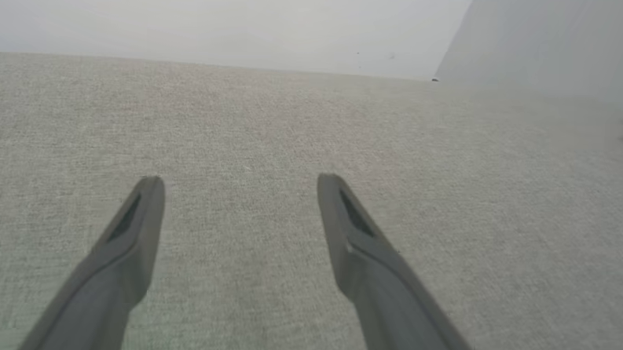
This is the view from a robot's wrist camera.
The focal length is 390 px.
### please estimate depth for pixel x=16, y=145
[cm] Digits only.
18.5

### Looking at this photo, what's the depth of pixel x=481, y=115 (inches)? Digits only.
15.1

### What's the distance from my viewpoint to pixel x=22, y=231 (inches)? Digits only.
5.9

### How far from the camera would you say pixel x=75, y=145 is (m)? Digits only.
0.197

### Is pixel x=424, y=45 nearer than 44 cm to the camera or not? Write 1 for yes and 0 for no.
0

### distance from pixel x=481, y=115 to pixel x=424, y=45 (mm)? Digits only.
354

